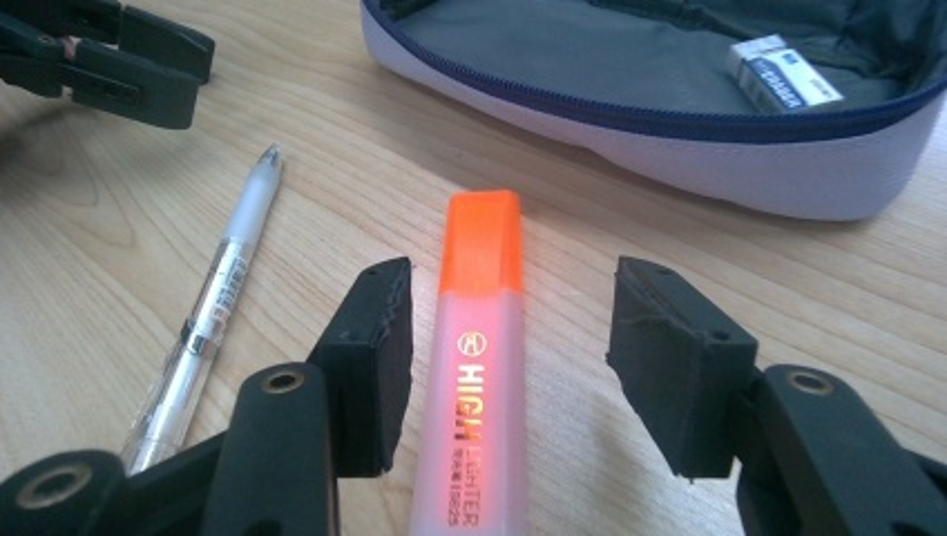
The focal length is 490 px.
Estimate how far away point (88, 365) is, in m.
0.155
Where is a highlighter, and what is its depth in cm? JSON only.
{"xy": [467, 501], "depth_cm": 10.3}
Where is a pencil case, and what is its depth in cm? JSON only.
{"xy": [597, 72], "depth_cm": 19.9}
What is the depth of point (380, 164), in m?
0.195
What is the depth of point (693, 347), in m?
0.071
